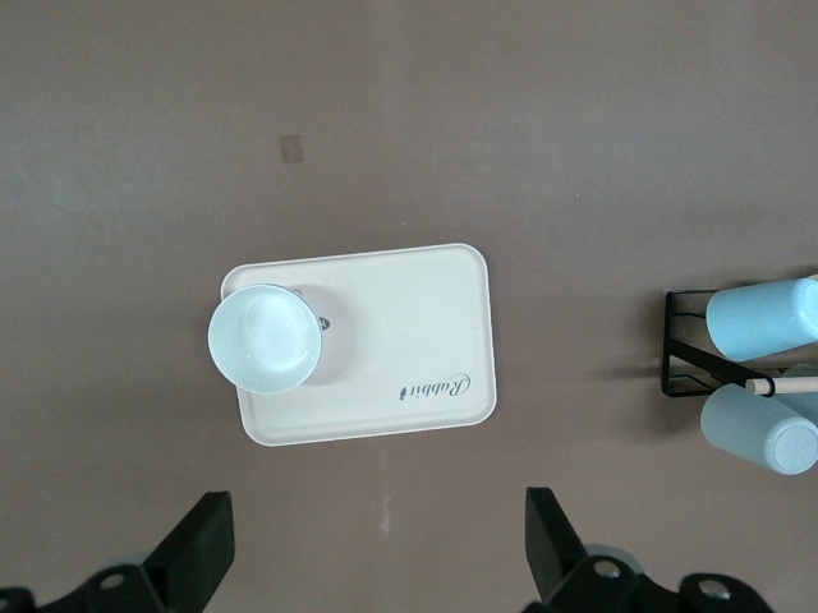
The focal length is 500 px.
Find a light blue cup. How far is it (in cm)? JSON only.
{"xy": [768, 318], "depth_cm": 45.0}
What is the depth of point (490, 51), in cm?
53.9
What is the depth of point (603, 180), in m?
0.567
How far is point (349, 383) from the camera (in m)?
0.596
